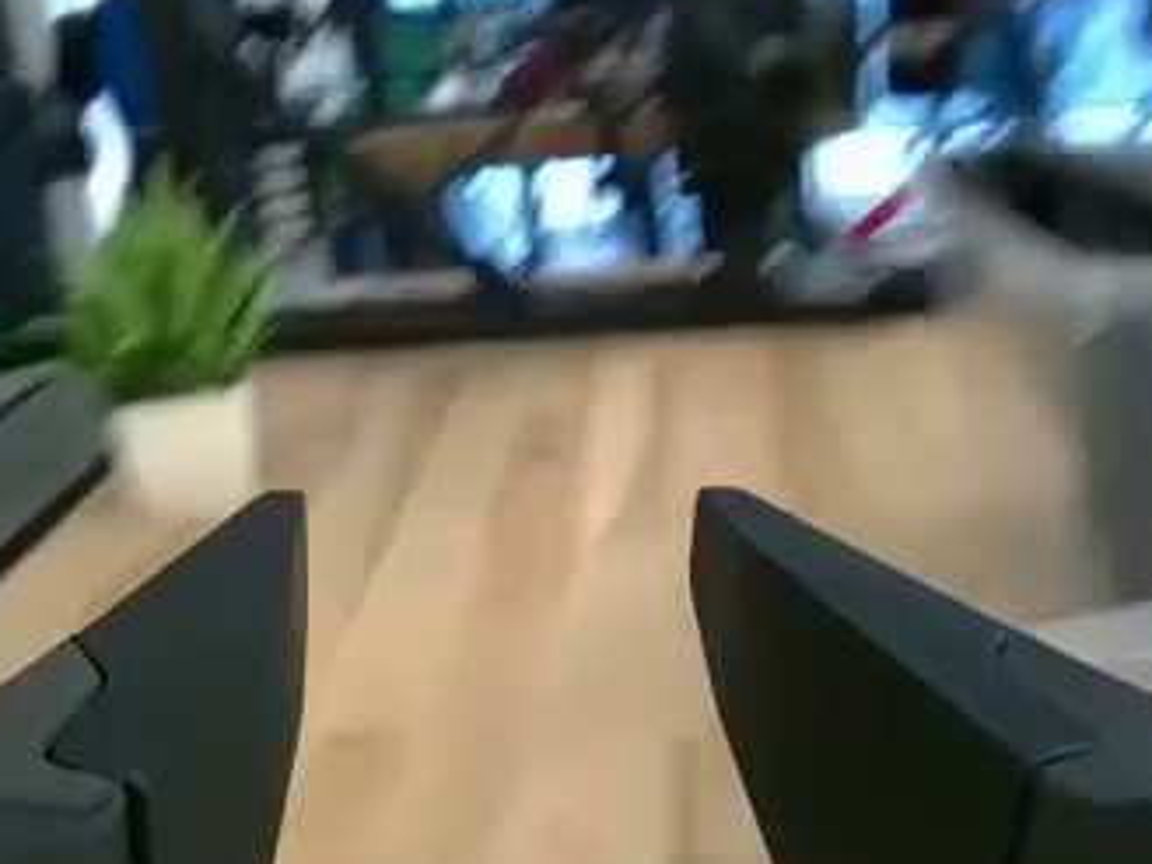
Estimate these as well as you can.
1. open gripper how much for the plant at pixel x=166, y=327?
Roughly 3.7 inches.
